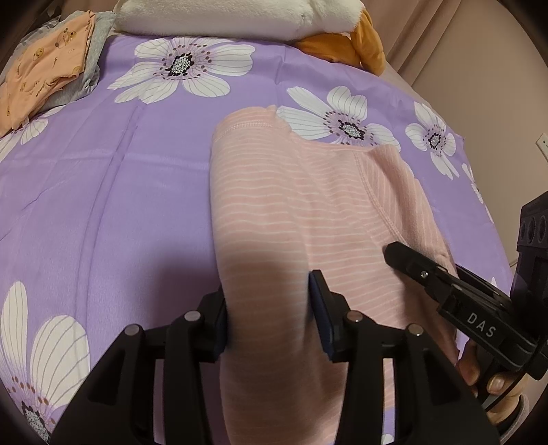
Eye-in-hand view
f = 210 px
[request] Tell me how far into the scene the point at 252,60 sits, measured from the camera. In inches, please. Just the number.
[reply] 10.6
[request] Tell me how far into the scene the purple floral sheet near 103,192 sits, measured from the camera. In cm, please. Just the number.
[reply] 13.0
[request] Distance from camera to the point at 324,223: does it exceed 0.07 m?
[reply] yes
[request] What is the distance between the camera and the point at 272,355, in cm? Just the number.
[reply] 8.2
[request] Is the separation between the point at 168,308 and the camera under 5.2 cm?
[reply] no
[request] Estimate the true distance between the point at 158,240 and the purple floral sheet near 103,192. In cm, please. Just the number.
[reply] 7.3
